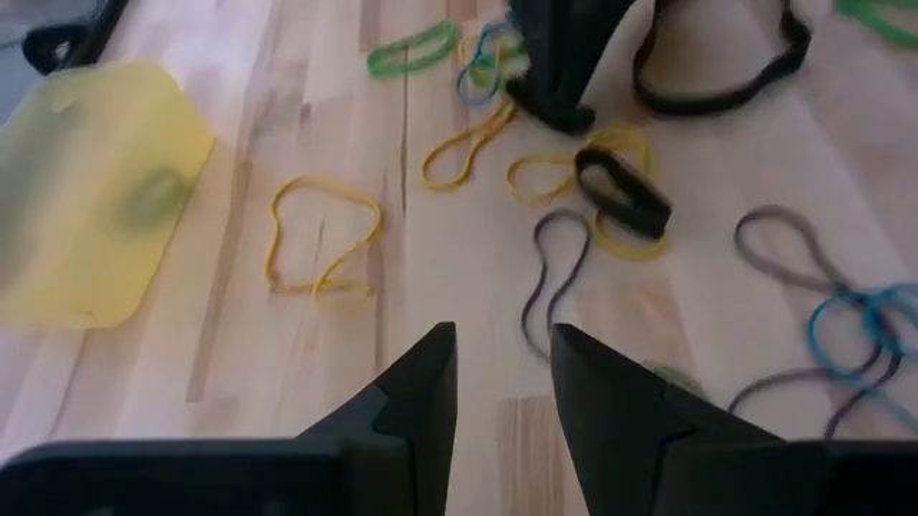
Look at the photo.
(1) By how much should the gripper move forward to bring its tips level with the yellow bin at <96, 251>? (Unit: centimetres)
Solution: It's 16.3 centimetres.
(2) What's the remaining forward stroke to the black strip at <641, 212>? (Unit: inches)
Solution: Roughly 4.5 inches.
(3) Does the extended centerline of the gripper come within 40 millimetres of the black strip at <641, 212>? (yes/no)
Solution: No
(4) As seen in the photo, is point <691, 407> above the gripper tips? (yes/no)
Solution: No.
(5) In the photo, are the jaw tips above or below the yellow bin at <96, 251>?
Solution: In the photo, the jaw tips are below the yellow bin at <96, 251>.
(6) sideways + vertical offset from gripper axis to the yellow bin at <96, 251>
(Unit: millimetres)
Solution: It's 230 millimetres left and 32 millimetres down.
